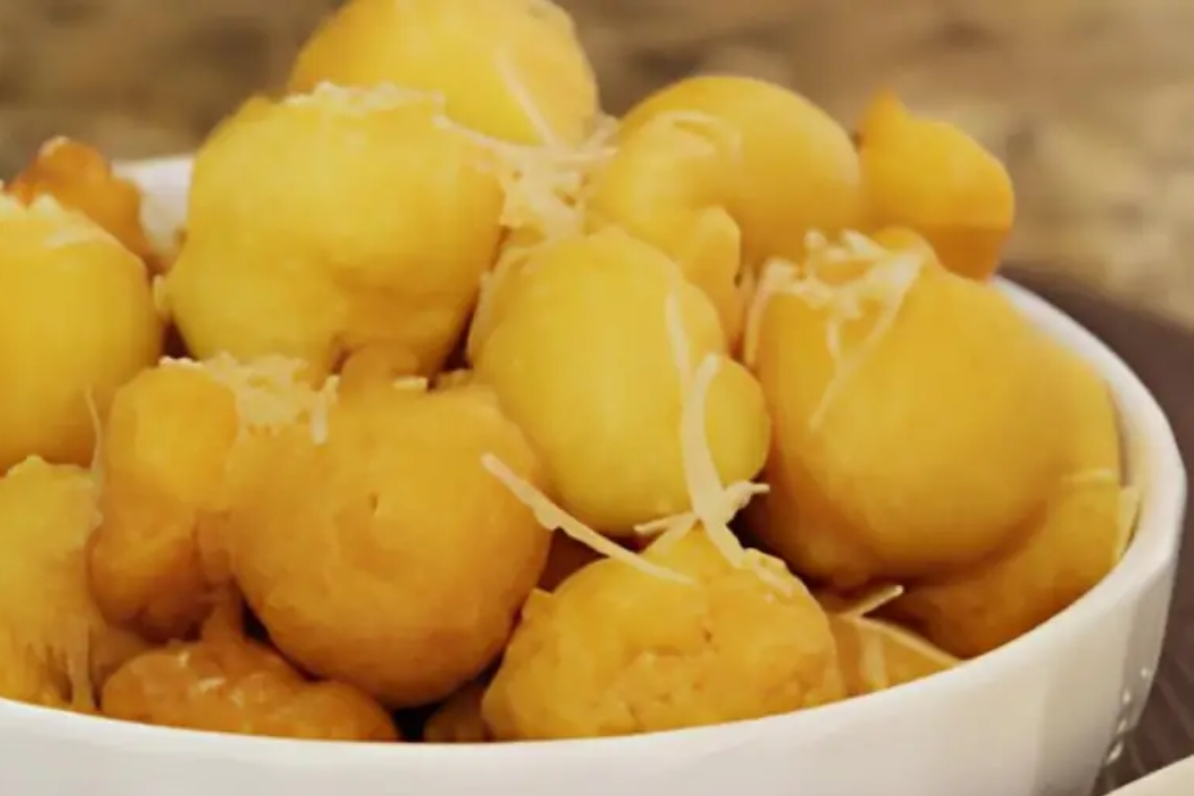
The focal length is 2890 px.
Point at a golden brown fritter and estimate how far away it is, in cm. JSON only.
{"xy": [663, 648], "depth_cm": 34.5}
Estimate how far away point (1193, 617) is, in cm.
47.1
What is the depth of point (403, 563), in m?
0.343
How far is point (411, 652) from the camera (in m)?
0.347
